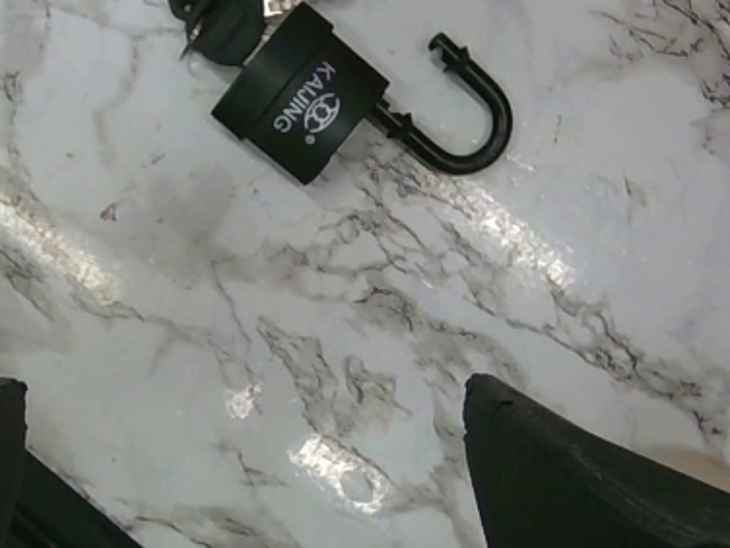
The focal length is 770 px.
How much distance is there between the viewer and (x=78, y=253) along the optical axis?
323mm

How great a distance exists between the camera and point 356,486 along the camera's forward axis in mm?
337

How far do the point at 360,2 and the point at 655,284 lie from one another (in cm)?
17.0

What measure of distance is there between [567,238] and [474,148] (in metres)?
0.05

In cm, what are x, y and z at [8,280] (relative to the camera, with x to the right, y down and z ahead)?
(-15.8, 0.3, 32.3)

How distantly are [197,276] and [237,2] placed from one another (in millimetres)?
114

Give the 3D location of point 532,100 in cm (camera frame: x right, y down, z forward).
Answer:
(6.8, -7.1, 32.5)

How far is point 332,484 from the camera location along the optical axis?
337mm

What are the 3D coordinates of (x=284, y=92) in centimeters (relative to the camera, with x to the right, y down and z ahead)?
(-3.1, -6.9, 29.2)

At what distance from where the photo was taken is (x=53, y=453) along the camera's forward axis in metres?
0.33

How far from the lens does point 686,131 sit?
0.33 metres

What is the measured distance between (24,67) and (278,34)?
116 millimetres

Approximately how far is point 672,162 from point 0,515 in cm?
29.2

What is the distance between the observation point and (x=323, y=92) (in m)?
0.29

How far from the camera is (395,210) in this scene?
327 mm

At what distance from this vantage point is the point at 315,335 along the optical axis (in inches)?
13.01

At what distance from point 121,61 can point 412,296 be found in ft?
0.52

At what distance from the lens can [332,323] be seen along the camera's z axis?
0.33 m
